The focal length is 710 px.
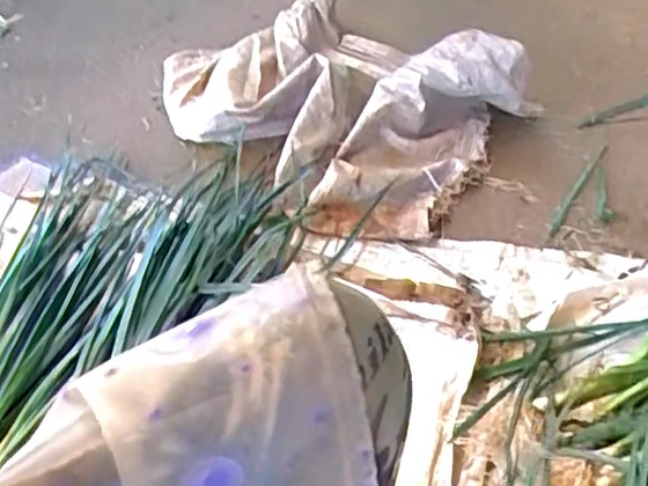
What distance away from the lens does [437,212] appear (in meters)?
1.01

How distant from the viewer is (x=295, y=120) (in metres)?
1.11

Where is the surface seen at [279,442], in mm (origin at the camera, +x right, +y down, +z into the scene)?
(-21, 96, 343)

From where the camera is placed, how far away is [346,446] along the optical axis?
35.5cm

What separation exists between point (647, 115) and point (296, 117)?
554 millimetres

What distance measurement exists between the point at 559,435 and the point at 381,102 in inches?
22.79

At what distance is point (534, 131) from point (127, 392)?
921 millimetres

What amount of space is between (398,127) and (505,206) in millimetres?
206

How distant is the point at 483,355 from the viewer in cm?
85.4

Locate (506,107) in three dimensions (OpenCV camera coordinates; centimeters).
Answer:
(27.7, -20.7, 108.3)

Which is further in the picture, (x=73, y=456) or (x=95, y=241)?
(x=95, y=241)

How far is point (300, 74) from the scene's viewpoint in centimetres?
112.6

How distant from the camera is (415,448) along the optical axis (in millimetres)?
754

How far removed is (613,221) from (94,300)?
0.73 meters

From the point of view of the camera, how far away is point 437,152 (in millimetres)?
1117

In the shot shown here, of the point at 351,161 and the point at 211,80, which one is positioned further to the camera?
the point at 211,80

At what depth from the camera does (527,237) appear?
39.98 inches

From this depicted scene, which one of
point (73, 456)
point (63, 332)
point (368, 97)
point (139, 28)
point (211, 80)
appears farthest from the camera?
point (139, 28)

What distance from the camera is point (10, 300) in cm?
92.7

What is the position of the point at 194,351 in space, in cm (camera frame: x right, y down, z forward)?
(-6.5, 5.5, 36.1)

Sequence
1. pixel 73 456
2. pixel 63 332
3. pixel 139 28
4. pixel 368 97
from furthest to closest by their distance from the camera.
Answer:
pixel 139 28 > pixel 368 97 > pixel 63 332 > pixel 73 456

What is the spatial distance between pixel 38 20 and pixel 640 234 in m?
1.34

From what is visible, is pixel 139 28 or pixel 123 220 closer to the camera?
pixel 123 220
